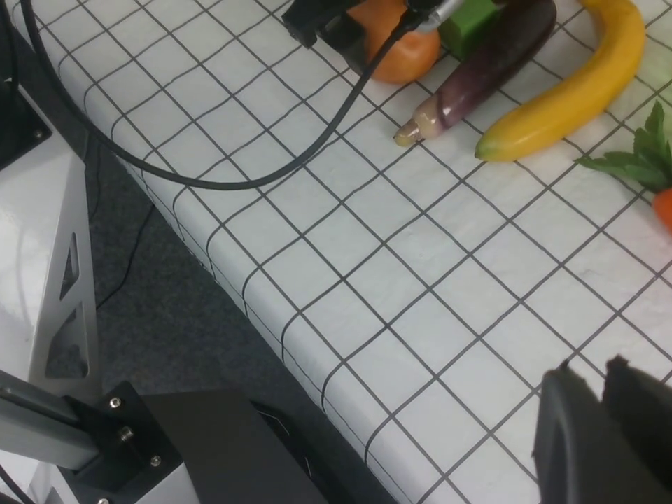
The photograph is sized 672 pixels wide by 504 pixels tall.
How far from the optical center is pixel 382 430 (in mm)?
411

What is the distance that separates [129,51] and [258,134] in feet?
0.53

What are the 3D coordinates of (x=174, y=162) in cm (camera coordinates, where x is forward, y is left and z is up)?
(52.1, 13.1, 7.3)

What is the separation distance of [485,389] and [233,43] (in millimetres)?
369

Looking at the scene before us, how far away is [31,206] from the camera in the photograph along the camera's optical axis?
0.54 meters

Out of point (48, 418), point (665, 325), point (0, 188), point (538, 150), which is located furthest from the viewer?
point (0, 188)

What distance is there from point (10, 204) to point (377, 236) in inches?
12.29

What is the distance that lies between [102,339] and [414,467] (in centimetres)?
105.8

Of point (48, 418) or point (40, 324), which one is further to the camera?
point (40, 324)

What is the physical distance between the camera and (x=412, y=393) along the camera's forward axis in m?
0.42

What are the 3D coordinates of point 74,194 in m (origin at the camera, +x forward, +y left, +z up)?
(0.565, 0.230, 0.050)

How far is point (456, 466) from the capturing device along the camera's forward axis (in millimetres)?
396

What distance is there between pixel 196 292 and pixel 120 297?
0.17 metres

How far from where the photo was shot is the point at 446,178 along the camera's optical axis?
0.49 meters

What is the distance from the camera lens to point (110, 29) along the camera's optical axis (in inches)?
23.59

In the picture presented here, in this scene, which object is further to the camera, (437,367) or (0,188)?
(0,188)

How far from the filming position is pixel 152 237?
140.4 cm

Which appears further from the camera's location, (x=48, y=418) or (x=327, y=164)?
(x=327, y=164)

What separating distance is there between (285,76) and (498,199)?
21.2 centimetres

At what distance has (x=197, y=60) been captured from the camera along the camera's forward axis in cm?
56.8

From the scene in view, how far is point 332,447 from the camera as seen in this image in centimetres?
117.2

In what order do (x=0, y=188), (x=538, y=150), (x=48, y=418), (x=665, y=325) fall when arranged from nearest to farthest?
(x=48, y=418) → (x=665, y=325) → (x=538, y=150) → (x=0, y=188)

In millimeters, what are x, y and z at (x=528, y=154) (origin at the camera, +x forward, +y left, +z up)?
(475, -144, 73)
